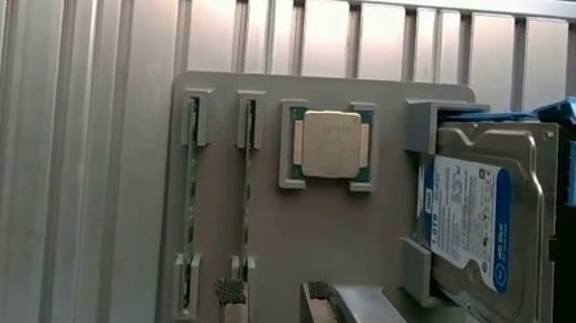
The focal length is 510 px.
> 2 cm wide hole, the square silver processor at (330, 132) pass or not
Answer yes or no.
No
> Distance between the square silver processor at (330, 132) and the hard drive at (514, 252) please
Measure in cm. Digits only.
13.5
